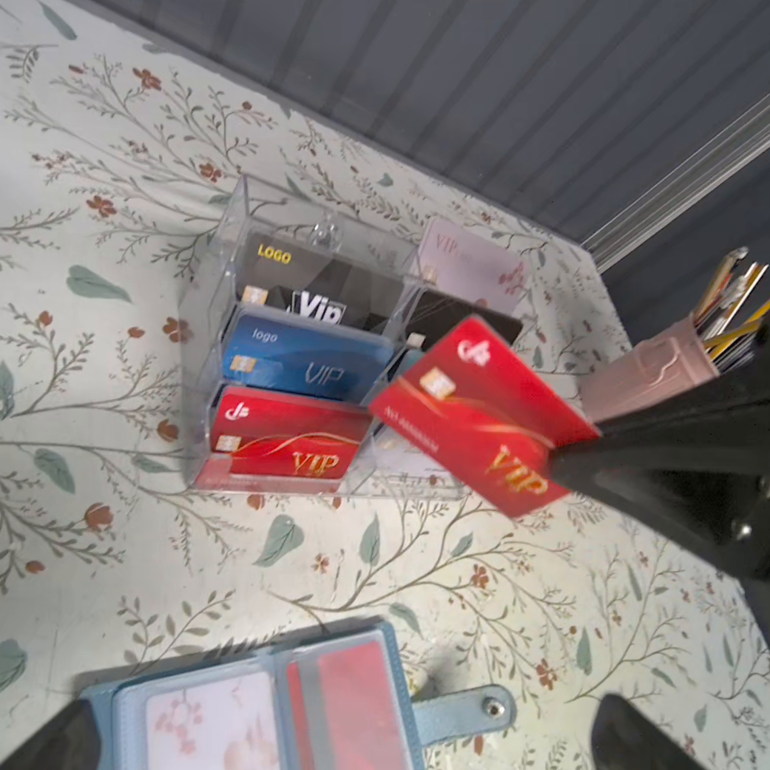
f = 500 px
The gripper backs away from the red VIP credit card at <478, 415> by moving to the left.
To place the white flowered card at <217, 764> at the red VIP credit card at <478, 415>, the robot would have to move it horizontally to the right in the image.
The white flowered card at <217, 764> is the target; the vertical direction the red VIP credit card at <478, 415> needs to travel in the image is down.
